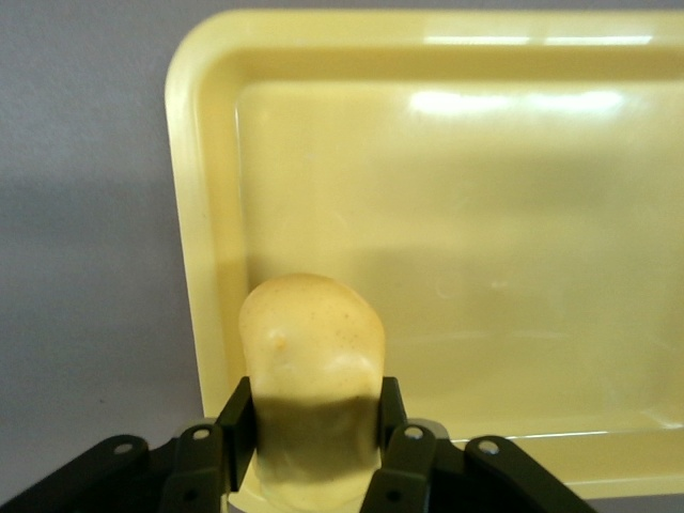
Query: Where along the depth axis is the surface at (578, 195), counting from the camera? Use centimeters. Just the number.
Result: 22.8
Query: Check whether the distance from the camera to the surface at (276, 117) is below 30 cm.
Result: Yes.
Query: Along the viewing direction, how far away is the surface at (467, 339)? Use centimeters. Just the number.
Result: 24.8
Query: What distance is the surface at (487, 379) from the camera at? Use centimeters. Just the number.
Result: 25.5
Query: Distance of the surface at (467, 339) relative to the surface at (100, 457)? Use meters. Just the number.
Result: 0.197
